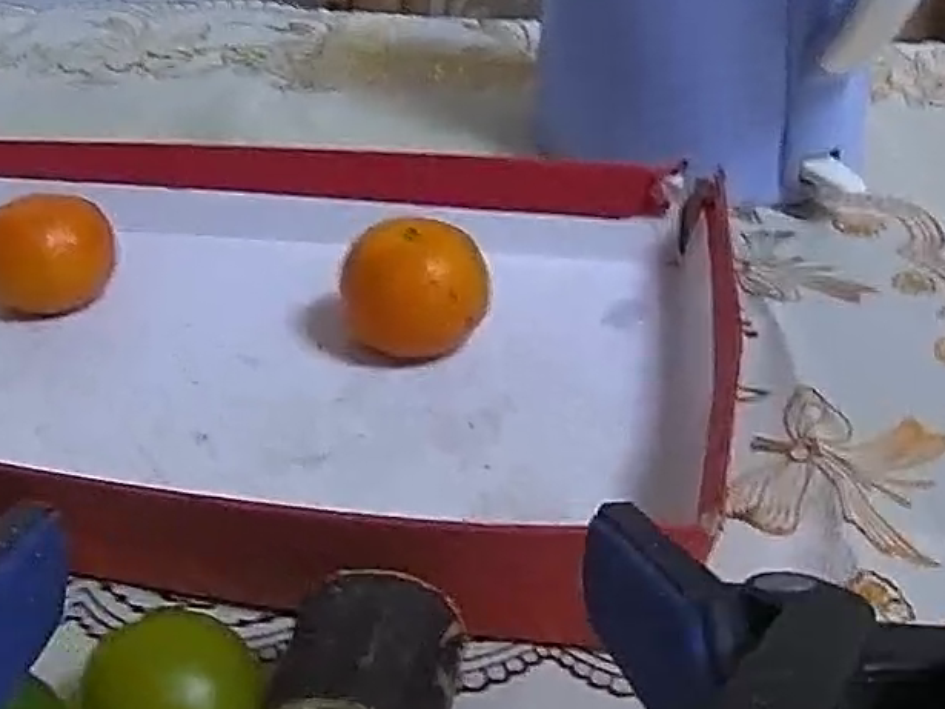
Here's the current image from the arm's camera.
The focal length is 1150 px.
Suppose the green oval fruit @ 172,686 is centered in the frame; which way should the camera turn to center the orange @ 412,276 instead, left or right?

Right

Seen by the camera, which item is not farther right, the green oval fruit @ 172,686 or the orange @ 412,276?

The green oval fruit

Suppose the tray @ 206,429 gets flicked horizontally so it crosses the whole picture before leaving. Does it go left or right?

Right

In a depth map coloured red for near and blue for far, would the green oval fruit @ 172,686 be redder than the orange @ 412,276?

Yes

